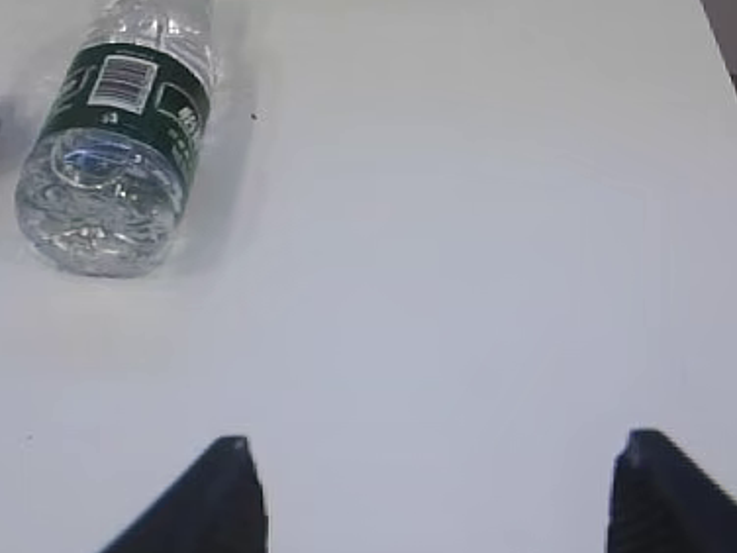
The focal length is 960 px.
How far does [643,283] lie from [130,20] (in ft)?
0.842

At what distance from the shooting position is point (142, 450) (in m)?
0.363

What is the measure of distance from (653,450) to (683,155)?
0.411 meters

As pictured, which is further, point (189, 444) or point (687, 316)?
point (687, 316)

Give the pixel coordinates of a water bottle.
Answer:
(120, 120)

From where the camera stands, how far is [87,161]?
1.233 ft

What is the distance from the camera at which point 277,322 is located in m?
0.403

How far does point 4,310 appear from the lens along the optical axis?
0.396 meters

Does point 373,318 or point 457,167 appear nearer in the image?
point 373,318

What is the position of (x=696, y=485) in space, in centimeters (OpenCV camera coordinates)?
(3.4, 2.2, 9.8)

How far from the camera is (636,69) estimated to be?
1.730ft

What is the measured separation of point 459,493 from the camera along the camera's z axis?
36.2cm

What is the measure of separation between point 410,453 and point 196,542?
0.284 meters

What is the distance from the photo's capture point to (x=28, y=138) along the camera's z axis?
455 millimetres

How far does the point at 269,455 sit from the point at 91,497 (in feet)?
0.207

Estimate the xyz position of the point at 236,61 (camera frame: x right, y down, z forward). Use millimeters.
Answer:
(-68, -111, 502)

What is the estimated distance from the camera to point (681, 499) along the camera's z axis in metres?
0.095
